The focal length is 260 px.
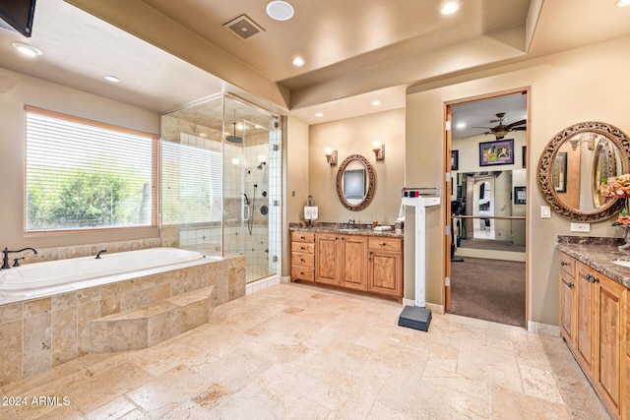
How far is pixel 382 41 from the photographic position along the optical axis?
2867 millimetres

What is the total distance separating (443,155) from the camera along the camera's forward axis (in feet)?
10.1

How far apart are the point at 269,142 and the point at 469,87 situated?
2921 mm

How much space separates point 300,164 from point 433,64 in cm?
246

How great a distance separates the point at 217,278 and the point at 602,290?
11.6 ft

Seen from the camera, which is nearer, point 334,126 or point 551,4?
point 551,4

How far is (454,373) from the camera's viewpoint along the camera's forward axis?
79.0 inches

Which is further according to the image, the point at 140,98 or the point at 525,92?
the point at 140,98

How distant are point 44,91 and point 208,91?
5.80ft

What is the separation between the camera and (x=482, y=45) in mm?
2756

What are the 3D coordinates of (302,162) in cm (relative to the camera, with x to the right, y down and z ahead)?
(-22, -85, 472)

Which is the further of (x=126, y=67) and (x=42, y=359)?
(x=126, y=67)

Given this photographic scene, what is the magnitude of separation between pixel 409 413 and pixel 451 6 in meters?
3.20

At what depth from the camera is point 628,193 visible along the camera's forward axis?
2.09m

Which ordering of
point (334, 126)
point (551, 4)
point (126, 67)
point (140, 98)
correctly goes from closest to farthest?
point (551, 4) < point (126, 67) < point (140, 98) < point (334, 126)

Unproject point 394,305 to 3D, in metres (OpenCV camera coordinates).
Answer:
(1.03, 1.24, 3.42)

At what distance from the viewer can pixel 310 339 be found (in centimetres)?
251

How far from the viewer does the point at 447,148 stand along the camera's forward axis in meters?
3.10

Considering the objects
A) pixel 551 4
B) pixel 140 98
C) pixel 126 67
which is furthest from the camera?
pixel 140 98

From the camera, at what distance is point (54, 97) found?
3104 millimetres

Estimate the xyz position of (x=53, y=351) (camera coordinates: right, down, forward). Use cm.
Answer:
(-205, 111, 207)

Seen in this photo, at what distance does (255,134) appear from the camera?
435cm

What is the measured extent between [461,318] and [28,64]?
210 inches
